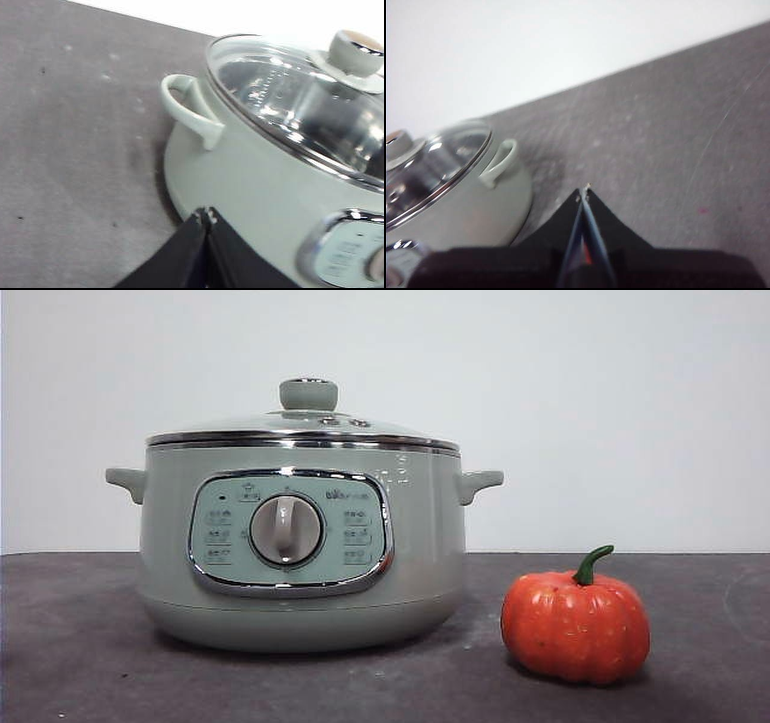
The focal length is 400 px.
**Question:** my fingertips and the pot seen at (268, 184), less than 0.2 metres apart? (yes/no)
**Answer:** yes

